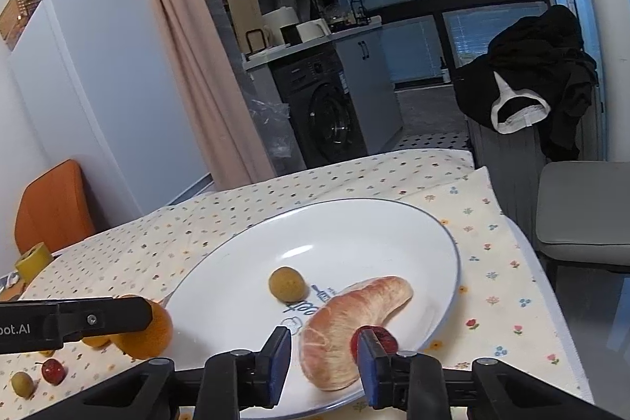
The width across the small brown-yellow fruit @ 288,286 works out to 29 millimetres.
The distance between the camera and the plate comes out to 300 millimetres.
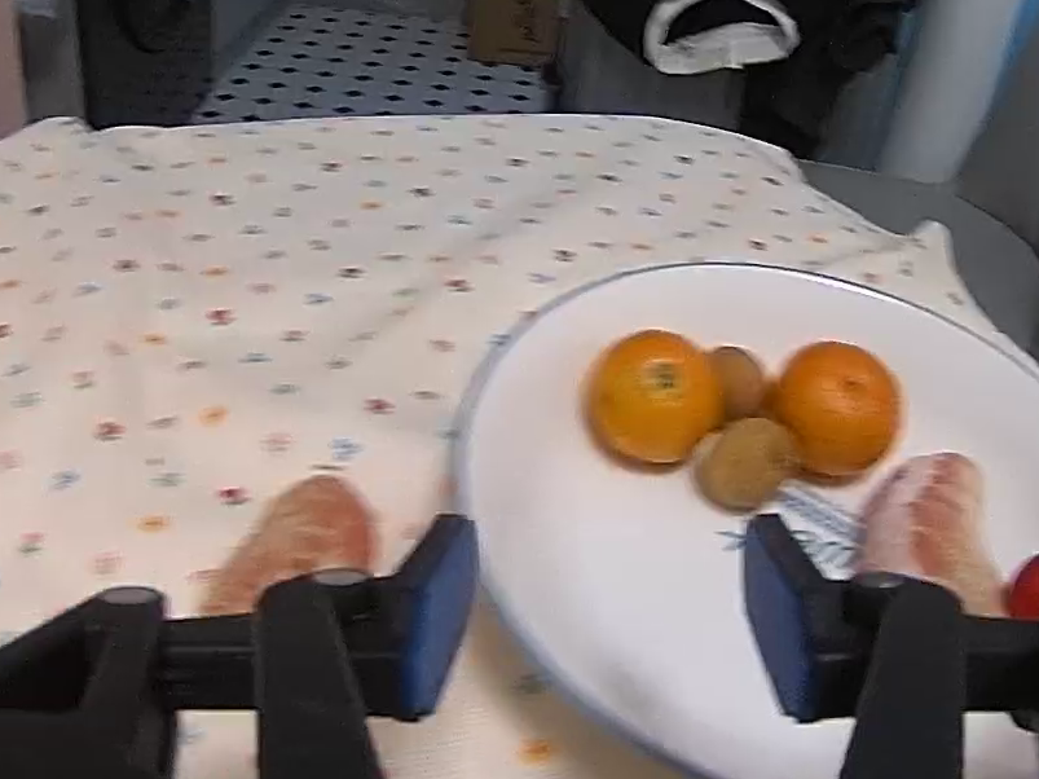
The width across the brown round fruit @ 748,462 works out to 30 millimetres.
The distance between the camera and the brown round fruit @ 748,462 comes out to 275 millimetres.
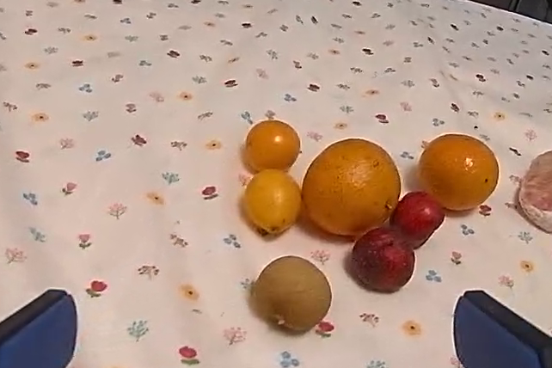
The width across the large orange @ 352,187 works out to 40 millimetres.
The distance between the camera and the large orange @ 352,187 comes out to 262 millimetres.
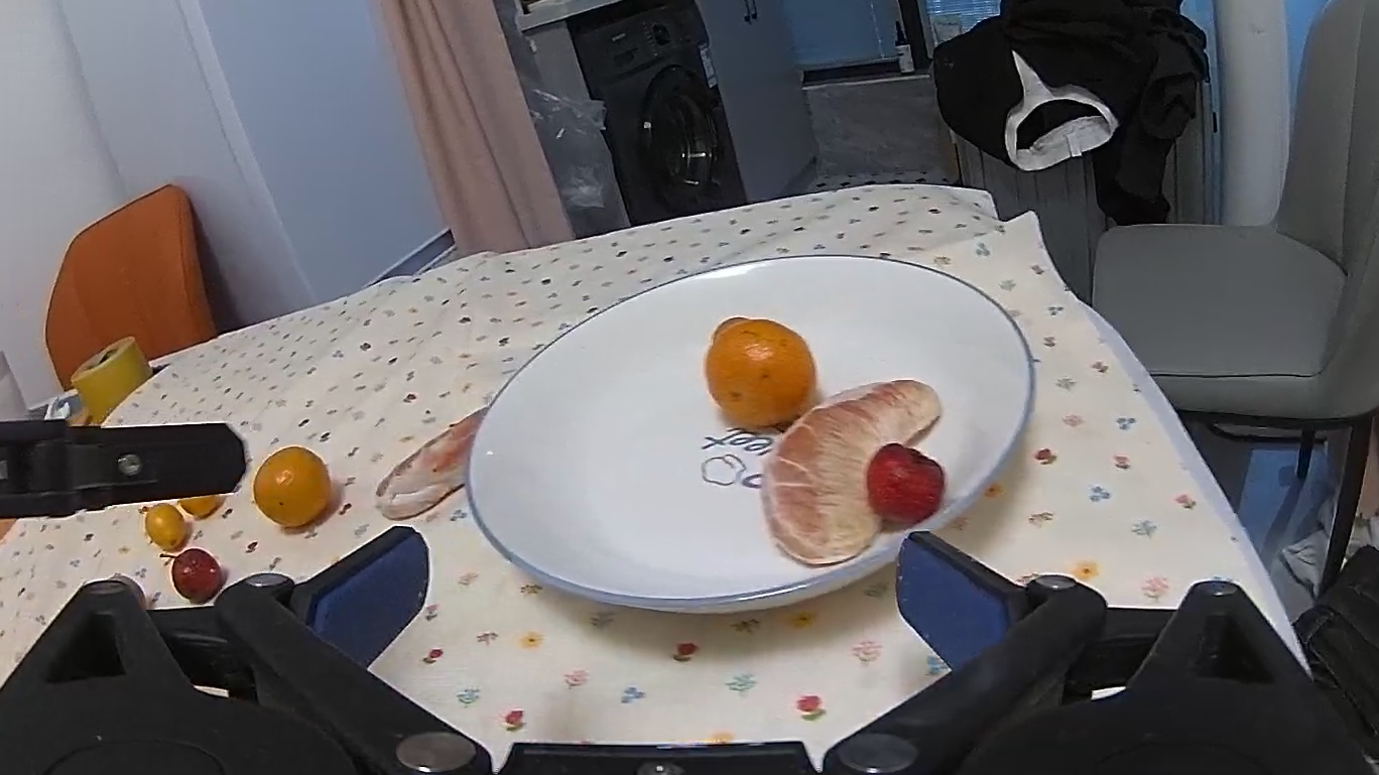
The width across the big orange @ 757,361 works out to 43 millimetres.
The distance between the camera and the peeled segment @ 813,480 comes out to 236 millimetres.
